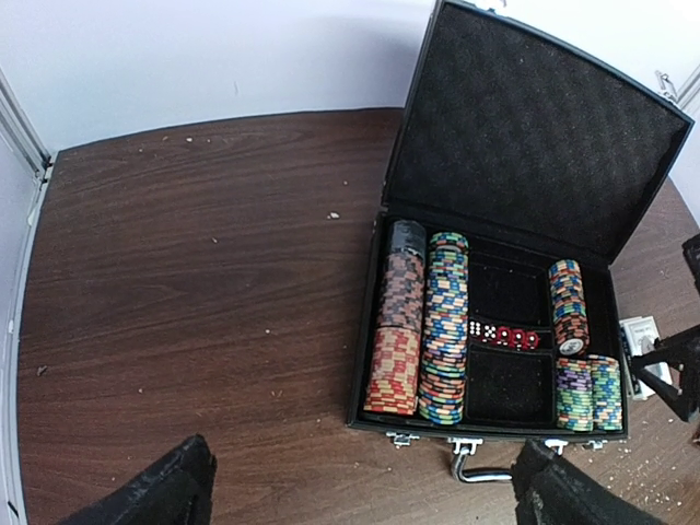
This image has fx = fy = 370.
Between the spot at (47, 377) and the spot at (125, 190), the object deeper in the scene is the spot at (125, 190).
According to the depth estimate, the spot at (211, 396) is 11 in from the camera.
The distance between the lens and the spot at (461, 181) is 13 in.
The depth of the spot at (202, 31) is 13 in.
